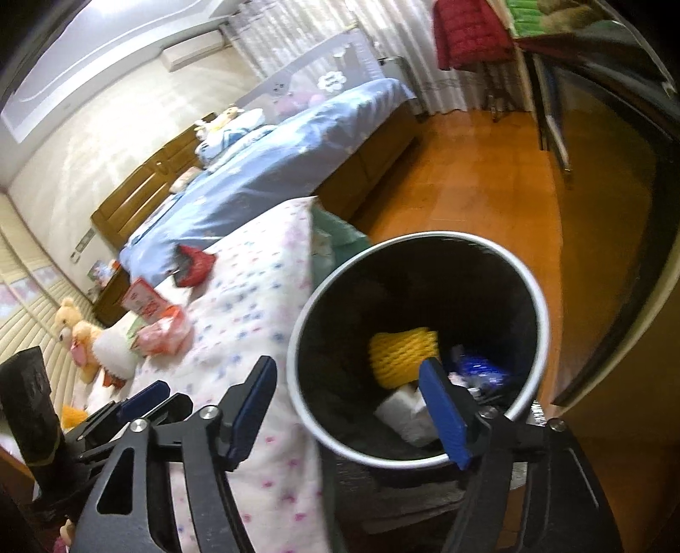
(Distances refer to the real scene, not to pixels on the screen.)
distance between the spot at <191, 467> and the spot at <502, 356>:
27.7 cm
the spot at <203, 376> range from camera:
21.9 cm
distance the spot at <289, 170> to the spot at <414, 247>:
69.9 cm
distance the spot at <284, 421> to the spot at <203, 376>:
10.8 cm
